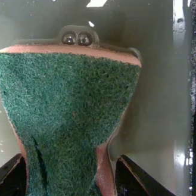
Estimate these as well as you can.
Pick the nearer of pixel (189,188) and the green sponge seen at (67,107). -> The green sponge seen at (67,107), it seems.
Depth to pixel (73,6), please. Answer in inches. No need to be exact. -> It's roughly 3 inches from the lens.
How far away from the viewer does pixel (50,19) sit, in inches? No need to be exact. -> About 3 inches.
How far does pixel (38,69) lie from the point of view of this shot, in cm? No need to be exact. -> 6 centimetres from the camera.
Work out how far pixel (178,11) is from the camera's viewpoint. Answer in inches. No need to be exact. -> I'd estimate 3 inches.
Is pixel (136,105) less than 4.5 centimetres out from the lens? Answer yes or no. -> no
